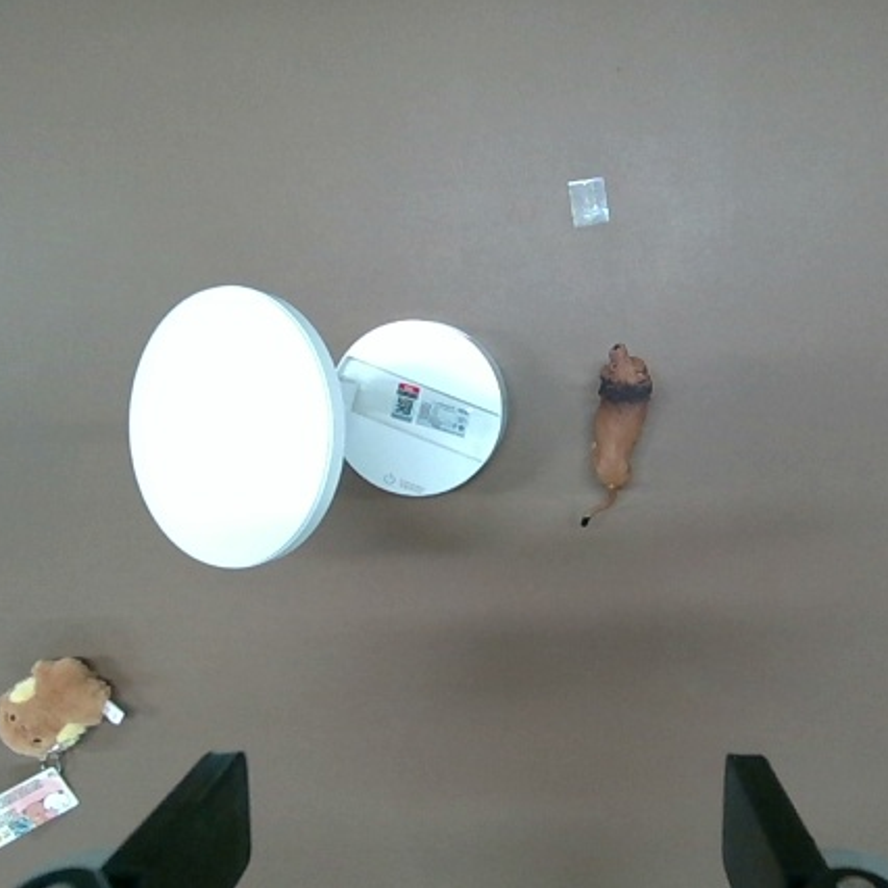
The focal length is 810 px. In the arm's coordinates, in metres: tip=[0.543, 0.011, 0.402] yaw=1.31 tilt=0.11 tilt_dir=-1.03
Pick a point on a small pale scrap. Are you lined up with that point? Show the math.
Small pale scrap: pixel (588, 199)
Spot straight below the gripper: (569, 459)
Gap right in the picture ≈ 0.016 m
Gap up in the picture ≈ 0.177 m
Picture right, in the arm's axes = (cos(yaw), sin(yaw)) = (cos(1.31), sin(1.31)) = (0.258, 0.966)
Picture up, in the arm's axes = (-sin(yaw), cos(yaw)) = (-0.966, 0.258)
Move = gap right · picture right + gap up · picture up = 0.016 · (0.258, 0.966) + 0.177 · (-0.966, 0.258) = (-0.167, 0.061) m
New position = tip + move = (0.543, 0.011) + (-0.167, 0.061) = (0.376, 0.072) m
Distance to move = √((-0.167)² + 0.061²) = 0.178 m
Lined up (within 0.02 m)? 0.178 ≥ 0.02, so no
